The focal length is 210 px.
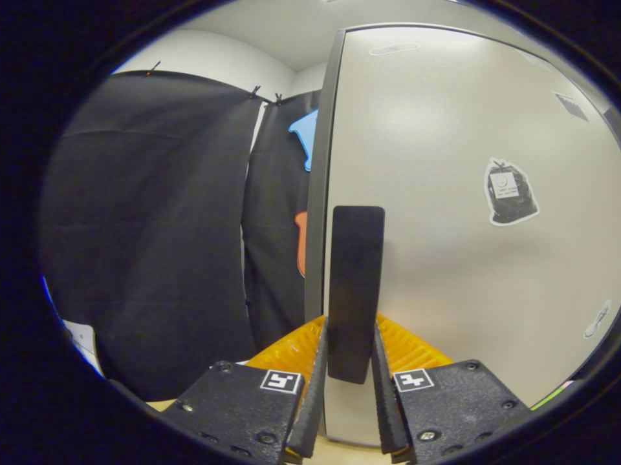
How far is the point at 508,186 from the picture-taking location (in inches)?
3.71

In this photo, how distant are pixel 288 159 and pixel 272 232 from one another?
34.9 centimetres

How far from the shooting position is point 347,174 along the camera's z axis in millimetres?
155

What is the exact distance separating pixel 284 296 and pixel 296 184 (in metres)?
0.492

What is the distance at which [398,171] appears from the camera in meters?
0.137

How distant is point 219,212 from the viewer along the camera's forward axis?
73.6 cm

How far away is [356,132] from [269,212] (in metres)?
0.656

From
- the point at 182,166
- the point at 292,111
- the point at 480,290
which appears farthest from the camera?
the point at 292,111

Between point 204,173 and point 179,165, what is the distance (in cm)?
11.2

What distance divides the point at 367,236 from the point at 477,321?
113 mm

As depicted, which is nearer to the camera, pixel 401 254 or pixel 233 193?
pixel 401 254

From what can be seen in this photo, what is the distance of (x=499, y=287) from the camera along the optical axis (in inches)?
3.74

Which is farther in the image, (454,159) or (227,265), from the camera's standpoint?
(227,265)

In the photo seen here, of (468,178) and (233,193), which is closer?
(468,178)

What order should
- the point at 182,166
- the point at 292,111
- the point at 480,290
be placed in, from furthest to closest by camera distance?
the point at 292,111 > the point at 182,166 > the point at 480,290

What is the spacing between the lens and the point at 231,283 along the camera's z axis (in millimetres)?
744

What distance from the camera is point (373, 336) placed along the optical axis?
0.347ft

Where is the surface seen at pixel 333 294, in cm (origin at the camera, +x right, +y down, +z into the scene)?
(1.3, 4.2, 11.9)

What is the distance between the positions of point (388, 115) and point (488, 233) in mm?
133

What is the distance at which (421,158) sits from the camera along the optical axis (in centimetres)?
12.8

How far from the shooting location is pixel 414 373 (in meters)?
0.054

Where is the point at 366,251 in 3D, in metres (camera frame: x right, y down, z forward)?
(0.031, 0.012, 0.111)

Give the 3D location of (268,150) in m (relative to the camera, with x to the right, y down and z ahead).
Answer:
(-0.193, -0.398, 0.817)
